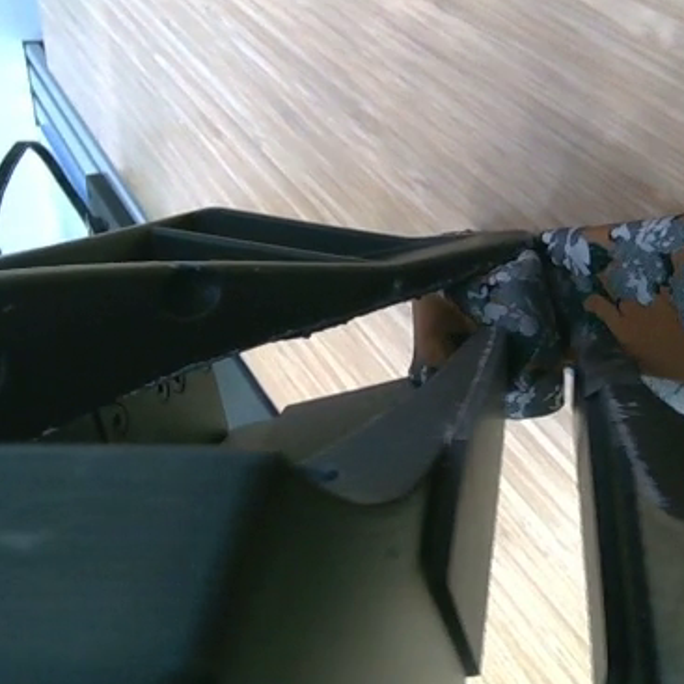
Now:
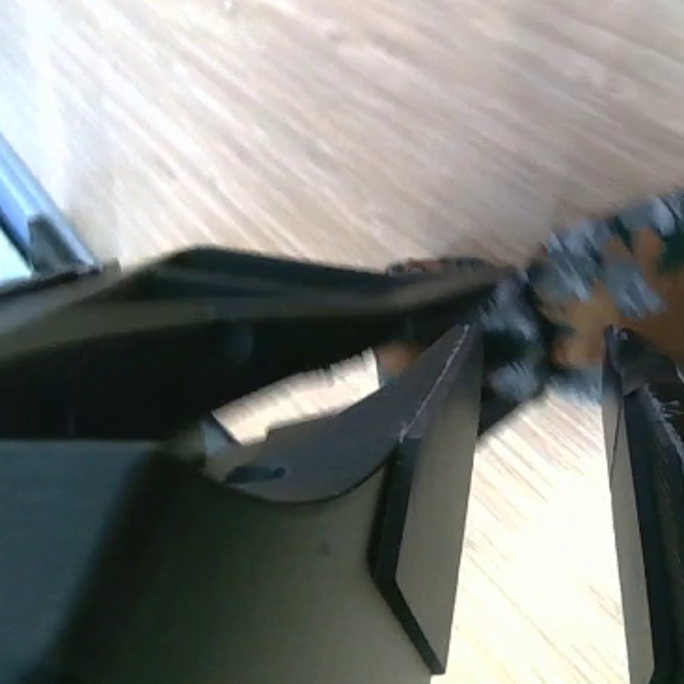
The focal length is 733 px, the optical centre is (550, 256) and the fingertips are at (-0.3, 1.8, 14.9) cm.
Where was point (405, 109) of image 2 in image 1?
[452, 68]
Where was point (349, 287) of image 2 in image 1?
[356, 252]
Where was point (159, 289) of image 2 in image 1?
[157, 247]
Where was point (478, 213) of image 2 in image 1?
[527, 183]
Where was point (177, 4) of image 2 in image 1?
out of view
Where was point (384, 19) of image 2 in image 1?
out of view
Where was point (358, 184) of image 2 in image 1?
[402, 149]
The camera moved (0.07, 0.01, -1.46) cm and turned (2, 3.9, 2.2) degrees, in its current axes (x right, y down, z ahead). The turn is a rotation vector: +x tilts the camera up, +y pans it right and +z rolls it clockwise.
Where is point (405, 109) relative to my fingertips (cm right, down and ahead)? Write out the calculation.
Same point in image 1: (452, 68)
Lens distortion: small
With the camera's turn undone = (452, 68) rotated by (-2, -3.9, -2.2) degrees = (395, 98)
Shift in y = 98 - 109 = -11 px
Pixels from centre = 98 - 256 = -158 px
Depth = (focal length · move down - pixels from centre · move ahead) / shift = (733 · 0.01 - (-158) · (-1.46)) / (-11) = (7.33 - 230.68) / (-11) = -223.35 / (-11) = 20.3 cm
Right of the camera = (x - centre x) · depth / focal length = (405 - 550) · 20.3 / 733 = -4.0 cm
Down from the camera = (y - centre y) · depth / focal length = (109 - 256) · 20.3 / 733 = -4.1 cm
Offset = (right, down, depth) - fingertips = (-4.0, -4.1, 20.3) - (-0.3, 1.8, 14.9) = (-3.7, -5.9, 5.4) cm
Would the fingertips close on that exact spot? no
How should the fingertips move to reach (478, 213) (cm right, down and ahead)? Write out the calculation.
Same point in image 1: (527, 183)
Lens distortion: small
With the camera's turn undone = (527, 183) rotated by (-2, -3.9, -2.2) degrees = (475, 210)
Shift in x = 475 - 478 = -3 px, too small to triangulate
Depth by eye ≈ 18.8 cm
Right of the camera = (x - centre x) · depth / focal length = (478 - 550) · 18.8 / 733 = -1.8 cm
Down from the camera = (y - centre y) · depth / focal length = (213 - 256) · 18.8 / 733 = -1.1 cm
Offset = (right, down, depth) - fingertips = (-1.8, -1.1, 18.8) - (-0.3, 1.8, 14.9) = (-1.5, -2.9, 3.9) cm
Would the fingertips close on that exact spot? no
